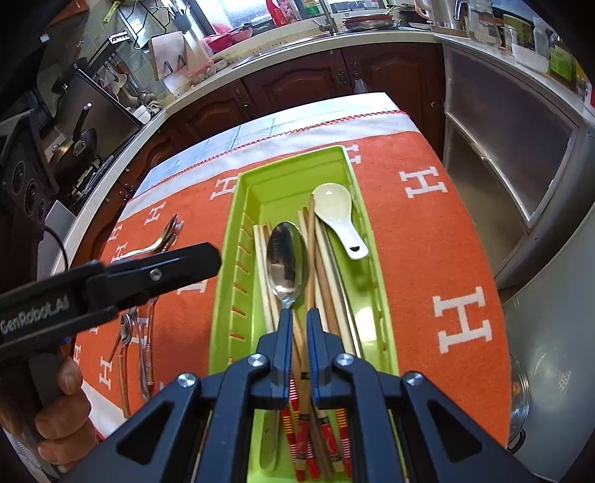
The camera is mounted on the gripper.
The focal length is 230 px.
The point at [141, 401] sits 178 mm from the camera.
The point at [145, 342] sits 220 mm from the camera.
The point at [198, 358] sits 189 mm from the camera.
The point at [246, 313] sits 184 mm from the camera.
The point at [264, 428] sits 130 mm from the camera.
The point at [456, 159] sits 691 mm from the camera.
